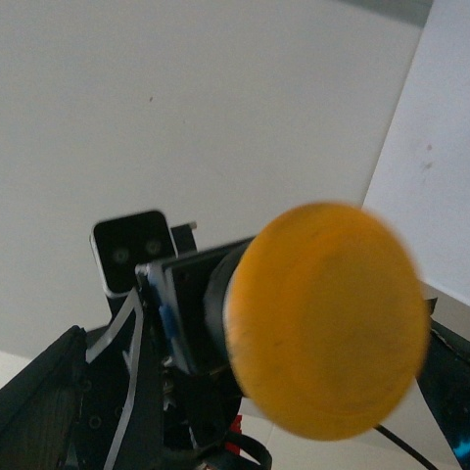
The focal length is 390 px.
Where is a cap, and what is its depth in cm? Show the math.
Position in the image: (329, 317)
Opposite edges: (254, 403), (398, 239)
Size in pixels = sqrt((398 - 254)**2 + (403 - 239)**2) = 218 px
Real size ~ 3.8 cm
Depth = focal length * real size / size in pixels = 390 * 3.8 / 218 = 6.8 cm
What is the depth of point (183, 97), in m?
0.643
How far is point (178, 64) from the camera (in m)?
0.634
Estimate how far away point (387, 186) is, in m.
0.634
